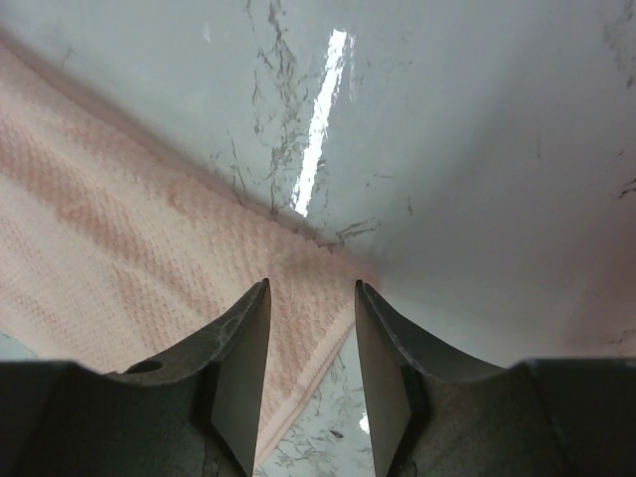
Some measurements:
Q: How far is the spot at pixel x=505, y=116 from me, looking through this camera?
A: Roughly 0.111 m
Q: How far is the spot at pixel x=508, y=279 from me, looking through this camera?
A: Roughly 0.132 m
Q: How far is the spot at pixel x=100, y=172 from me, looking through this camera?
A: Roughly 0.183 m
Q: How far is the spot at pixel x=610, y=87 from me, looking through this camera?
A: Roughly 0.098 m
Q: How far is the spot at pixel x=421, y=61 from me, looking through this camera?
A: Roughly 0.113 m
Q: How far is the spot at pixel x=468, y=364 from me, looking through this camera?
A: Roughly 0.075 m
